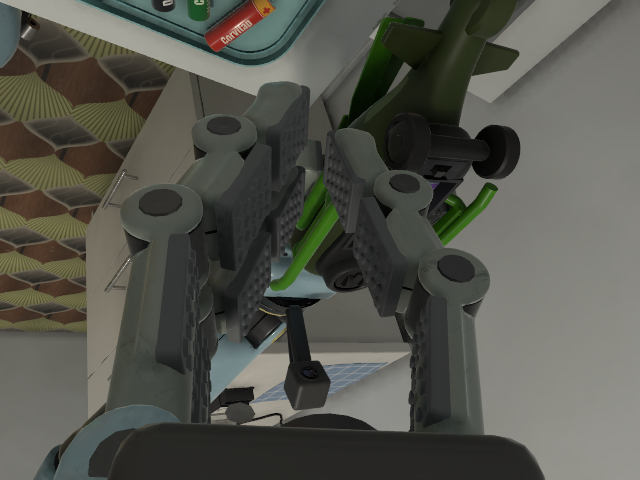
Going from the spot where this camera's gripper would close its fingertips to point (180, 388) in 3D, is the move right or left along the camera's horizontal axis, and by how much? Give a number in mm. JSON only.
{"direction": "left", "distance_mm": 19}

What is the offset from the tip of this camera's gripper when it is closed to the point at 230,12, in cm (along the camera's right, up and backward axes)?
(-5.7, 12.7, -17.8)

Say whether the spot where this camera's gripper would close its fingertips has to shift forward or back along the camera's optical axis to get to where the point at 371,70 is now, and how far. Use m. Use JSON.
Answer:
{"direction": "forward", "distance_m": 0.098}

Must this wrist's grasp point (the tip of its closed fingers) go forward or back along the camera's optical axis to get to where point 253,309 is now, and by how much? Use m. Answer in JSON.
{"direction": "back", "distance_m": 0.020}

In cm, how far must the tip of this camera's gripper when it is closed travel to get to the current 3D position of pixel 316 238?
8.8

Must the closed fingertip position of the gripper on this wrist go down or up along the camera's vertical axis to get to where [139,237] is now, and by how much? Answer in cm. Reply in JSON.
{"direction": "down", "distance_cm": 2.1}

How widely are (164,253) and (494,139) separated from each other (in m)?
0.166

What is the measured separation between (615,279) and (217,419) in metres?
0.851

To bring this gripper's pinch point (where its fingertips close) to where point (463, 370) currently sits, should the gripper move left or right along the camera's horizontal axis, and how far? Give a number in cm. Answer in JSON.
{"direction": "right", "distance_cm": 2.6}

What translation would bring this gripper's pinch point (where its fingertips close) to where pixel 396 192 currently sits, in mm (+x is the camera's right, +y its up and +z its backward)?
(20, -9, 23)

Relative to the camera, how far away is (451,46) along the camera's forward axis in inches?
7.60

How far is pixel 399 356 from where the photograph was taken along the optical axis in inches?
40.39

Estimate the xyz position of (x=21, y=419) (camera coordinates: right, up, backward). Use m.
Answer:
(-1.255, -0.755, -2.079)

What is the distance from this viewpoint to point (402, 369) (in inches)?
41.72

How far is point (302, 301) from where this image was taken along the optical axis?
37.2 centimetres

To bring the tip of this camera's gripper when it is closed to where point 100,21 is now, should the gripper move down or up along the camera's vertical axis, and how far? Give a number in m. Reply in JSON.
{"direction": "up", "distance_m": 0.115}

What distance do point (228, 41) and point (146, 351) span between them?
0.296 meters

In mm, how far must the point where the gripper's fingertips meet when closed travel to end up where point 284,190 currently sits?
12

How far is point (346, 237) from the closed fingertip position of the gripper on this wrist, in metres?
0.106

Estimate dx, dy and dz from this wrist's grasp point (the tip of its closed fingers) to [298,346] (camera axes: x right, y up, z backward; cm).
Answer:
(-1.4, -9.6, -20.2)
